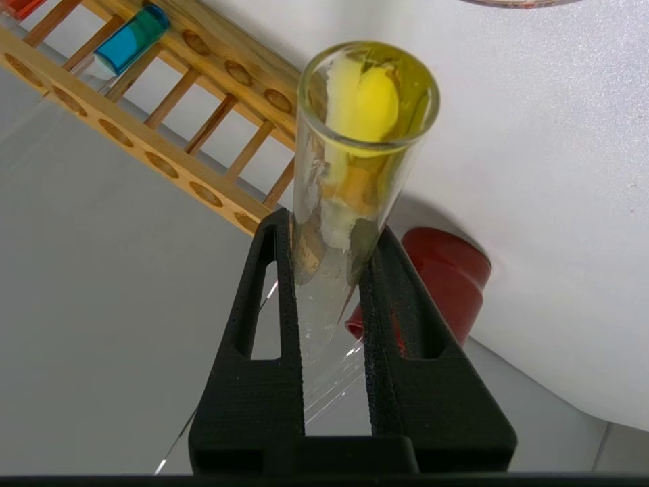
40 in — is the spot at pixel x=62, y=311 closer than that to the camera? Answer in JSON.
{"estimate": true}

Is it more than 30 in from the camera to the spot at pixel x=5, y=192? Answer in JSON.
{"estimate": false}

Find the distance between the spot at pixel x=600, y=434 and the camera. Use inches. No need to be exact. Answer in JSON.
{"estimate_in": 21}

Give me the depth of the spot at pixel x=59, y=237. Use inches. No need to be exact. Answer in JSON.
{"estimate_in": 16}

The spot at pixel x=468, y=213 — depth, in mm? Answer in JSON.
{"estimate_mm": 285}

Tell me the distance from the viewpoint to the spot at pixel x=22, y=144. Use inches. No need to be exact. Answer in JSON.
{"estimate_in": 16}

